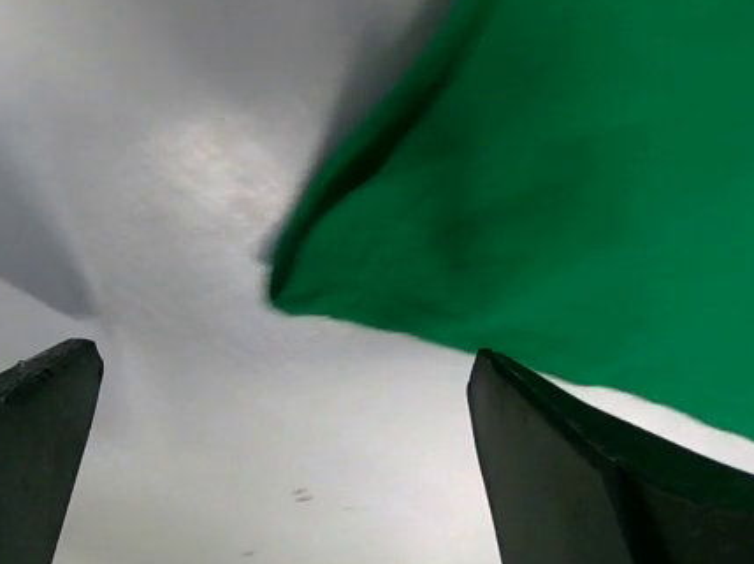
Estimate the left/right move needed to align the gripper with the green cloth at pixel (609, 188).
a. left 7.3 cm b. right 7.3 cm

b.

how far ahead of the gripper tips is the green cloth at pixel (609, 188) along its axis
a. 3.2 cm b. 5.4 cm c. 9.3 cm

a.

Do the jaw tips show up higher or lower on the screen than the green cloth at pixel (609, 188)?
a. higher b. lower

b.

